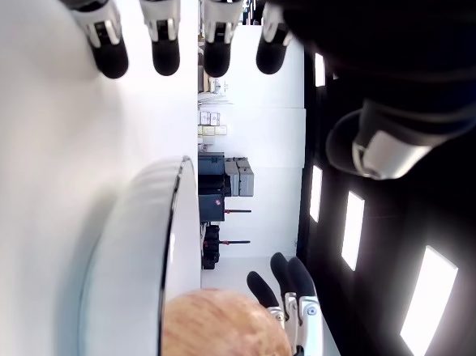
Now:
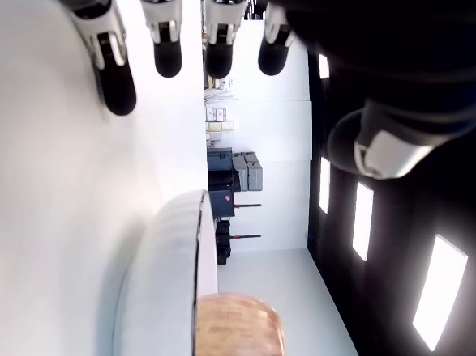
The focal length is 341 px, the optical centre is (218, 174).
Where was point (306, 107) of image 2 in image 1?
[301, 114]
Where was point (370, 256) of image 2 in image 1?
[360, 265]
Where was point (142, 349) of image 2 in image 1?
[104, 312]
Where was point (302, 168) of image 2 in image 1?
[294, 176]
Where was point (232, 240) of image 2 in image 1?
[221, 245]
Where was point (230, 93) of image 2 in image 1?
[225, 97]
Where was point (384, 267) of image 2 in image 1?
[373, 277]
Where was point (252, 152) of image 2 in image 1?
[244, 158]
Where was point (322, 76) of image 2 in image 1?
[317, 84]
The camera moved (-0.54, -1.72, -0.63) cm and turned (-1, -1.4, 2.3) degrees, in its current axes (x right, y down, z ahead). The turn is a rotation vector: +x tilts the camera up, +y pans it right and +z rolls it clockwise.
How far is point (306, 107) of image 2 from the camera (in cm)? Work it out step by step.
Match in image 1: (301, 114)
Lens distortion: small
Without the rotation = (301, 114) rotated by (1, 1.4, -2.3) degrees = (308, 104)
Disparity in y = 104 - 107 = -3 px, too small to triangulate
Estimated depth ~ 358.3 cm
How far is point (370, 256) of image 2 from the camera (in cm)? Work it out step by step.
Match in image 1: (360, 265)
Lens distortion: too large to triangulate
Estimated depth ~ 263.6 cm
